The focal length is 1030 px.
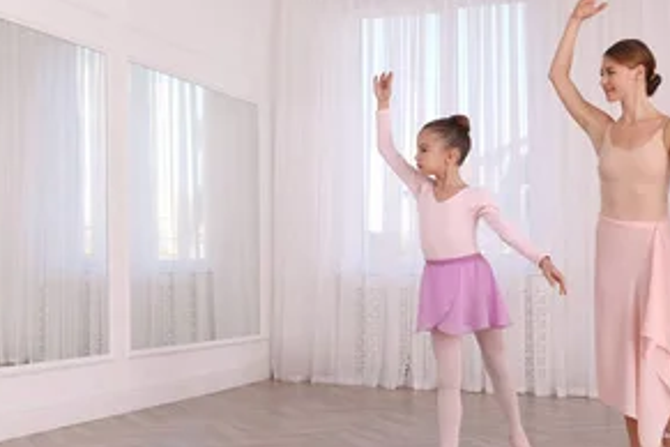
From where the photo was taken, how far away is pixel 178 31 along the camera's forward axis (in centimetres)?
633

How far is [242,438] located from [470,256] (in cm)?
154

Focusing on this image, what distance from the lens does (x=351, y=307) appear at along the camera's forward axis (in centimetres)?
713

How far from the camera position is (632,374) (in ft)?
13.1

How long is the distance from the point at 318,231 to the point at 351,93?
3.22 feet

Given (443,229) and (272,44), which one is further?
(272,44)

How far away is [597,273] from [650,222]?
11.4 inches

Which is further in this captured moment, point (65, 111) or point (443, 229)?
point (65, 111)

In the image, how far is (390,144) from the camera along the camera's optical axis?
3.94 m

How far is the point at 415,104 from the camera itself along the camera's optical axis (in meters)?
6.96

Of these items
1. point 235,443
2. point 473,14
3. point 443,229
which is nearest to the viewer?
point 443,229

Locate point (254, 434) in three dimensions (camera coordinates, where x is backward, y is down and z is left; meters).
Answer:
(-4.83, 1.00, 0.38)

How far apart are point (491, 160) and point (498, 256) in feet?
2.05

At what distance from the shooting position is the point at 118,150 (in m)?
5.63

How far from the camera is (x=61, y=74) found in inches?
202

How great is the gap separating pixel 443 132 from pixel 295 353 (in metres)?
3.74

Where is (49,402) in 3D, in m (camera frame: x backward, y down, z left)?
(-4.96, 0.88, 1.40)

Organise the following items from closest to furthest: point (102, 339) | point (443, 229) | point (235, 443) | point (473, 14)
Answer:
point (443, 229) < point (235, 443) < point (102, 339) < point (473, 14)

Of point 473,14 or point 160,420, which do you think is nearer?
point 160,420

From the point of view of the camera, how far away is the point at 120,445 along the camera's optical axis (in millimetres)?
4468

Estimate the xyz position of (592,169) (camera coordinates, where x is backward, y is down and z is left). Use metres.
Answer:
(-6.62, -0.33, -1.61)

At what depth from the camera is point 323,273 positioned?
7.19 meters

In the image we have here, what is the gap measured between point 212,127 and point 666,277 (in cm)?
350
